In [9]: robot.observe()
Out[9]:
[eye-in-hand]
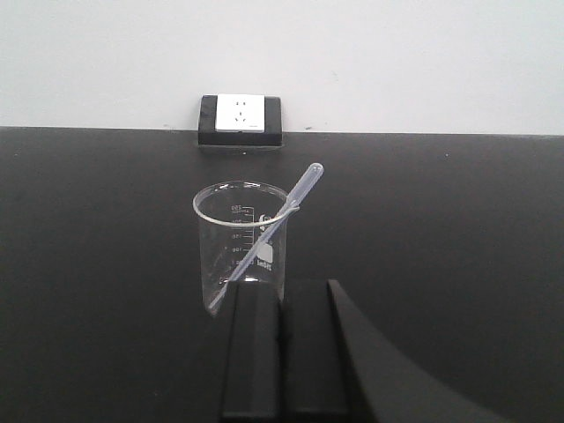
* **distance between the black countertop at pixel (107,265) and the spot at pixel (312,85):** 53.8 centimeters
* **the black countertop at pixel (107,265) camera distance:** 43.3 centimeters
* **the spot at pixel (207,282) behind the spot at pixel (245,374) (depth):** 27.5 centimeters
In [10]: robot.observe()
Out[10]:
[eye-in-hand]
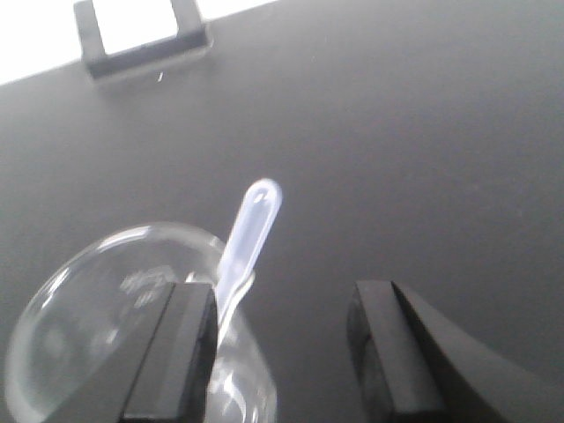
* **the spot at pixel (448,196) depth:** 29.4 centimeters
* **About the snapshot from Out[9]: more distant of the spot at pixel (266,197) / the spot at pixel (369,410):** The spot at pixel (266,197)
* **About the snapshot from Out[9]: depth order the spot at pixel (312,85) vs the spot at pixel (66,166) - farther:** The spot at pixel (312,85)
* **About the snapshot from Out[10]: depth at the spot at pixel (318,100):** 41.5 centimeters
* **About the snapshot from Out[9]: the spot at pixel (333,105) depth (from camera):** 84.7 centimeters
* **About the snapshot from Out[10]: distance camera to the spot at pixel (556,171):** 29.1 centimeters
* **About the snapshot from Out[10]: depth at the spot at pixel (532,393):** 6.3 centimeters
